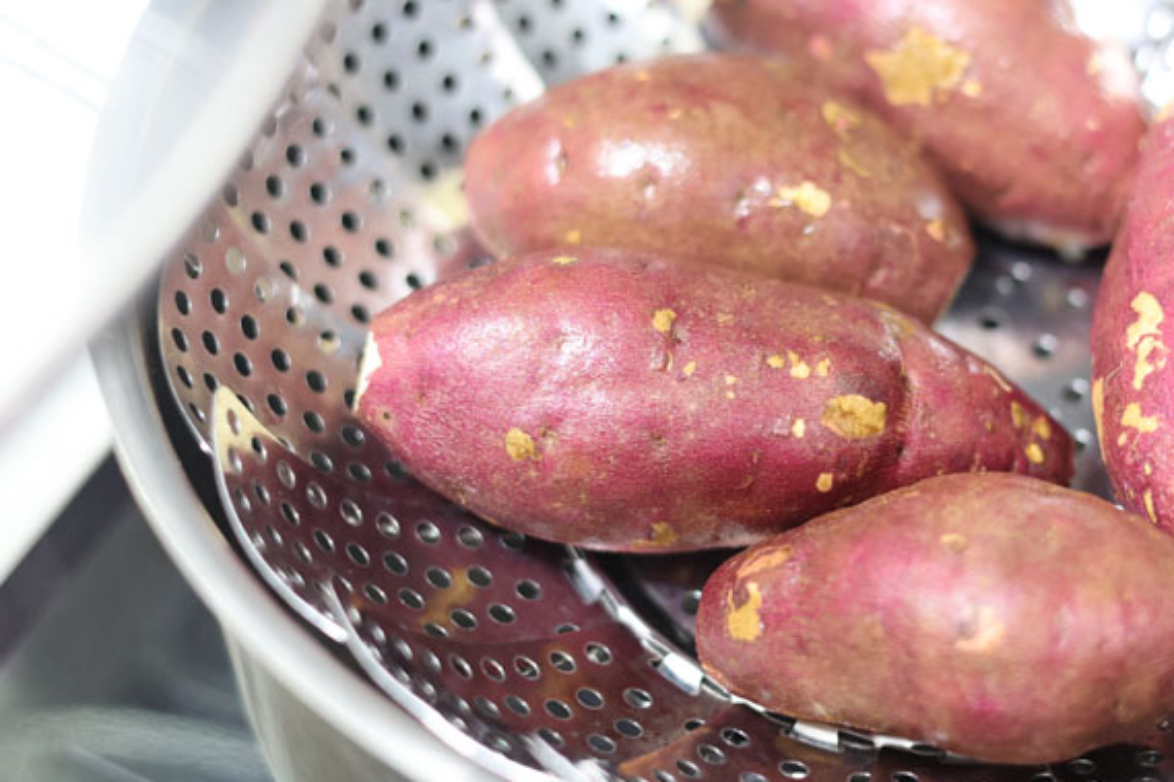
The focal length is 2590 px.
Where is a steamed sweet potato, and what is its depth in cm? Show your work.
Pixel: (679, 399)
Edge pixels: (364, 380), (1063, 430)
Apparent size = √((1063 - 364)² + (430 - 380)²) = 701 px
Actual size ≈ 12.6 cm
Distance from the camera = focal length · actual size / apparent size = 2590 · 12.6 / 701 = 46.6 cm
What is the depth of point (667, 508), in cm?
46.8
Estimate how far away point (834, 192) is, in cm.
50.5
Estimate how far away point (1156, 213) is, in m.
0.491
